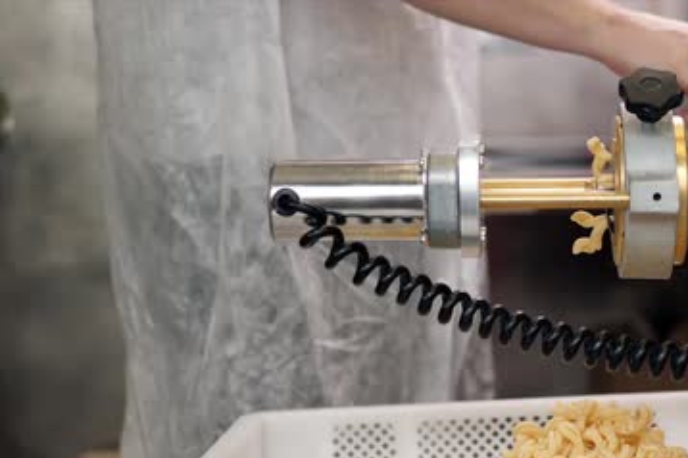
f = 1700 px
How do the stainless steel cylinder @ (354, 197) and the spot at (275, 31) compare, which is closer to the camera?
stainless steel cylinder @ (354, 197)
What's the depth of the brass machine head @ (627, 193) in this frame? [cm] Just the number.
141.2
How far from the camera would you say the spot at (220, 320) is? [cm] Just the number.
196.4
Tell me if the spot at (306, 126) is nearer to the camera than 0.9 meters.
no
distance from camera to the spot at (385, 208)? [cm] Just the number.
141.5
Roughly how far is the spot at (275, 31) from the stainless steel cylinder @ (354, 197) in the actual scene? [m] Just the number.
0.618
